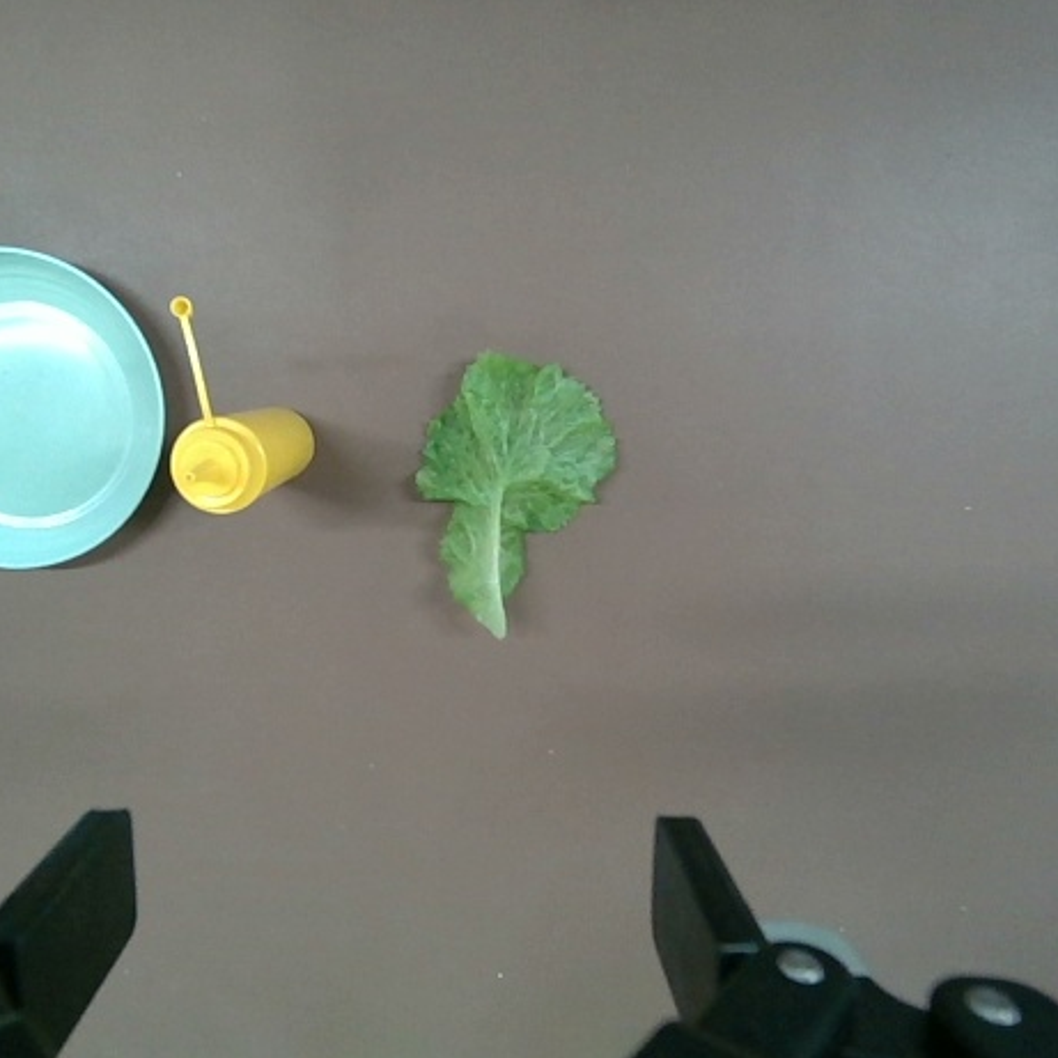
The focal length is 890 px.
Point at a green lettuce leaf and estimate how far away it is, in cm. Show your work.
Location: (524, 450)
Edges: (445, 563), (569, 376)
Size in pixels = √((569 − 445)² + (563 − 376)²) = 224 px
True size ≈ 14.1 cm
Distance = focal length × true size ÷ size in pixels = 890 × 14.1 ÷ 224 = 56.0 cm
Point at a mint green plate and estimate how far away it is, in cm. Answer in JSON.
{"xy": [3, 377], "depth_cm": 56.5}
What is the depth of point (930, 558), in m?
0.576
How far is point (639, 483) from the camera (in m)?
0.573
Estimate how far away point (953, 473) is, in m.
0.567
